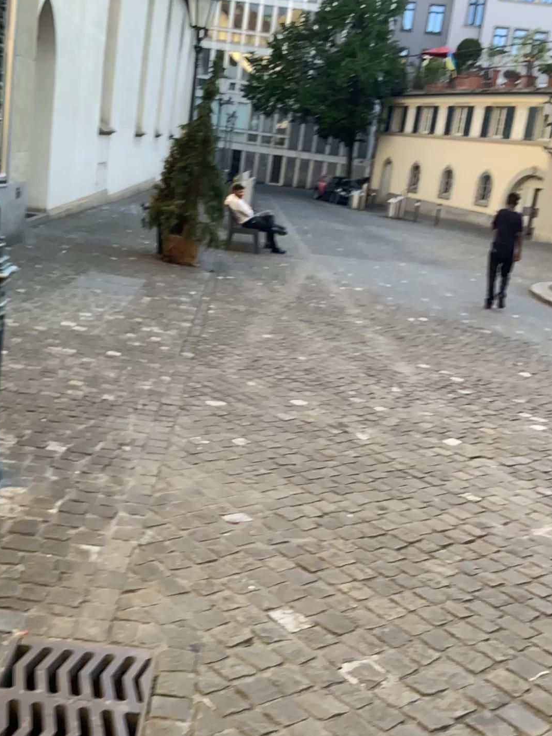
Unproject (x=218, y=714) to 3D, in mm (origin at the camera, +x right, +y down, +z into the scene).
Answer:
(-140, 834, 2055)

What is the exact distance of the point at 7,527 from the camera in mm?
2840

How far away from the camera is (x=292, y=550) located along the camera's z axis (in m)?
3.05

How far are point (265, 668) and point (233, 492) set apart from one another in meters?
1.28

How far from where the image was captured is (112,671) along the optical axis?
218cm

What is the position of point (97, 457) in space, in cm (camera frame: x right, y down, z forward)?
(-78, 39, 366)

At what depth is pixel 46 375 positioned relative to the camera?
4792 mm

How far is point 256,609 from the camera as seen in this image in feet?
8.50

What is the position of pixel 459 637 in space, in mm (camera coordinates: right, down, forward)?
(563, 824, 2621)

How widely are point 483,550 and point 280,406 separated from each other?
1866 mm

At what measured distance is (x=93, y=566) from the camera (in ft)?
8.82

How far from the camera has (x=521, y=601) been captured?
115 inches

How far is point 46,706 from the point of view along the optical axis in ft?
6.63

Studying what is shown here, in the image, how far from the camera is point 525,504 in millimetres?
3896
